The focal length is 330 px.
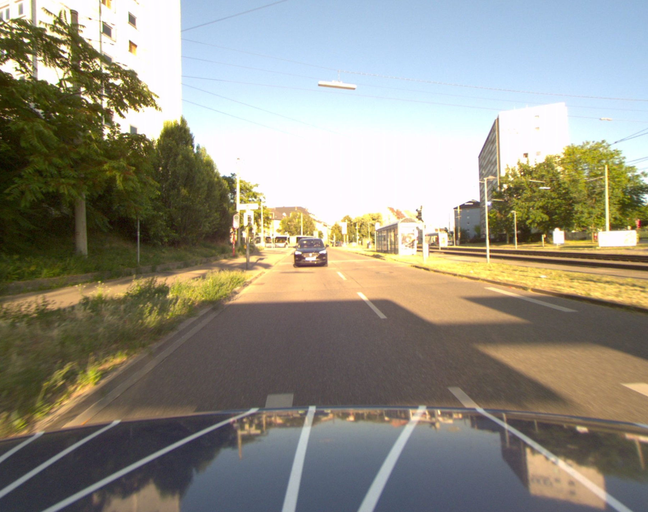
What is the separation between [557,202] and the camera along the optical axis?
5305 centimetres

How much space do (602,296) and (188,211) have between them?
2037 centimetres

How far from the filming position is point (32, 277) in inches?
346

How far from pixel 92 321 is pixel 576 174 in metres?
76.9

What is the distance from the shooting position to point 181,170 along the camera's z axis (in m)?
19.7

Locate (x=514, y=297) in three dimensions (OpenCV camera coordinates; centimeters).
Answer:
(500, 107, 882)

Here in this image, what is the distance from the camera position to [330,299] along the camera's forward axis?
910cm

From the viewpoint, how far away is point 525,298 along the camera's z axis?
8705mm

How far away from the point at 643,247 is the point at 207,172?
159ft

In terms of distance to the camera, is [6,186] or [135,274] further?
[135,274]

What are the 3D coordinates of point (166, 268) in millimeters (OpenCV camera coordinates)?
(-7219, 563, 14536)

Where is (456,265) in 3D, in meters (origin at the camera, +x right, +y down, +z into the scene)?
(7.00, 0.47, 17.65)

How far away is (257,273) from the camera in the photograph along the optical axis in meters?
15.2

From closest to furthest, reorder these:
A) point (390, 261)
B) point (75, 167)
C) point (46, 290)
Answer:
point (46, 290), point (75, 167), point (390, 261)

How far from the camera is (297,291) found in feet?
35.1

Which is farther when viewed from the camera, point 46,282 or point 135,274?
point 135,274

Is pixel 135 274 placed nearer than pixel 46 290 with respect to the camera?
No

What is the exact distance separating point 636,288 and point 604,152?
2710 inches

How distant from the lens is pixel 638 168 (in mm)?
62268

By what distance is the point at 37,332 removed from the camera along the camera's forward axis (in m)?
5.09

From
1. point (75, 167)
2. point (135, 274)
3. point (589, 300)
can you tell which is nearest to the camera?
point (589, 300)

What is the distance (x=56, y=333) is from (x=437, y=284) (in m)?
10.4

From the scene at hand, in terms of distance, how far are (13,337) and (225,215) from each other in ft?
90.8
